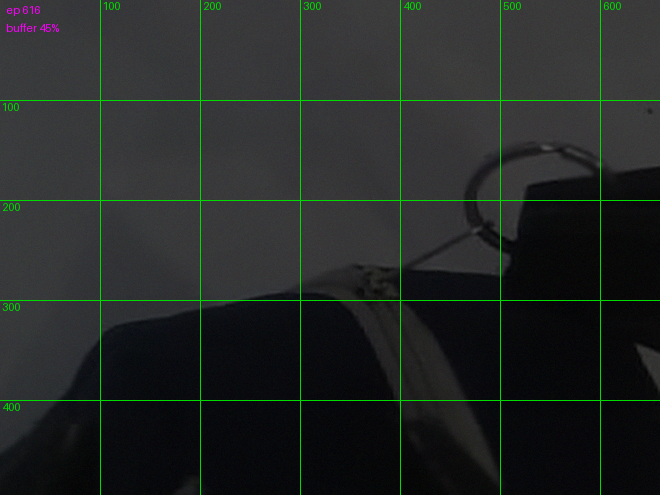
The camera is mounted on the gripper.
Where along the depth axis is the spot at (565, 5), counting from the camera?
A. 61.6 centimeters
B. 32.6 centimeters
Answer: A
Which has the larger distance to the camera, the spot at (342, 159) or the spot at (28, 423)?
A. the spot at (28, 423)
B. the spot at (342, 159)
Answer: B
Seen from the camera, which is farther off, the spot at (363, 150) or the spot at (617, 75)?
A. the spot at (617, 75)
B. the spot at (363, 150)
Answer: A
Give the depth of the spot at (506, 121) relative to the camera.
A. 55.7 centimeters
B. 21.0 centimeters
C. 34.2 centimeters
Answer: A
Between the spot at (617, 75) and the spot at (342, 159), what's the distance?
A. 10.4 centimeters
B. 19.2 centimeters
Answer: B
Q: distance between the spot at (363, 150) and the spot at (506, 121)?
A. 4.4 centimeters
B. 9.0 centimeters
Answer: B
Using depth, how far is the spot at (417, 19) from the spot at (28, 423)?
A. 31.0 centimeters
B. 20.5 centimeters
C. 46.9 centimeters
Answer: A
